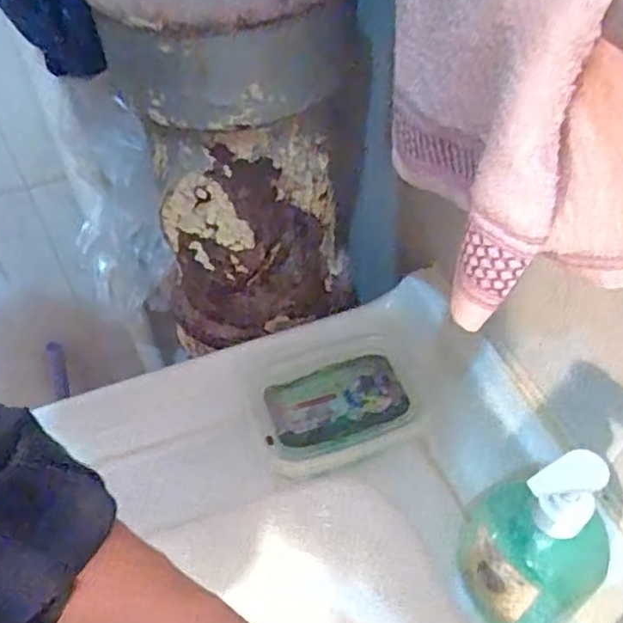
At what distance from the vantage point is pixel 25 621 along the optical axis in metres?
0.304

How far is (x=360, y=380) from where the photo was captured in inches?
22.39

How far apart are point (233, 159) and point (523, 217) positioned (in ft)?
0.903

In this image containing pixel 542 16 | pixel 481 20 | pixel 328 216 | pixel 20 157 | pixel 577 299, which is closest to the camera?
pixel 542 16

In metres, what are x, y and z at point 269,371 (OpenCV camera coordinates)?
(-0.038, 0.055, 0.582)

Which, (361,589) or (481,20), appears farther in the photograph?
(361,589)

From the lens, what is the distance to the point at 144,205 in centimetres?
66.3

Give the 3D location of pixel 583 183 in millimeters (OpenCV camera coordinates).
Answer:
(122, -55, 320)

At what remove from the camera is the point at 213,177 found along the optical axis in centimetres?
52.6

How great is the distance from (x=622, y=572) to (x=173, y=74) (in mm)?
448

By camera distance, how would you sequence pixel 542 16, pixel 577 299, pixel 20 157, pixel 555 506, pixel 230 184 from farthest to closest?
pixel 20 157
pixel 230 184
pixel 577 299
pixel 555 506
pixel 542 16

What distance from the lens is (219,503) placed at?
574 millimetres

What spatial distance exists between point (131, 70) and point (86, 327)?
0.410m

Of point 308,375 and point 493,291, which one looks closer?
point 493,291

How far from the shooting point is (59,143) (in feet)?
2.115

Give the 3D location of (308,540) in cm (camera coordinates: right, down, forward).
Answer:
(-0.3, 20.3, 56.3)

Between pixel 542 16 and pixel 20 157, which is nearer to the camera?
pixel 542 16

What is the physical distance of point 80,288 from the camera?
762mm

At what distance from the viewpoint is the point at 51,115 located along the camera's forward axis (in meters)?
0.626

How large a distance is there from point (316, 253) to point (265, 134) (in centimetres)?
14.9

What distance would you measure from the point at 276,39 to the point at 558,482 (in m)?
0.311

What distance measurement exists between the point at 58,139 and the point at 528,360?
46.9 centimetres

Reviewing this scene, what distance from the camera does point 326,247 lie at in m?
0.634
